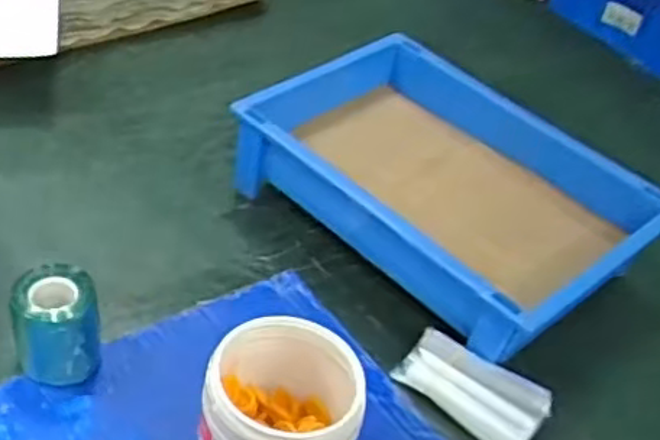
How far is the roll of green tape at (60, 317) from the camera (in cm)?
57.3
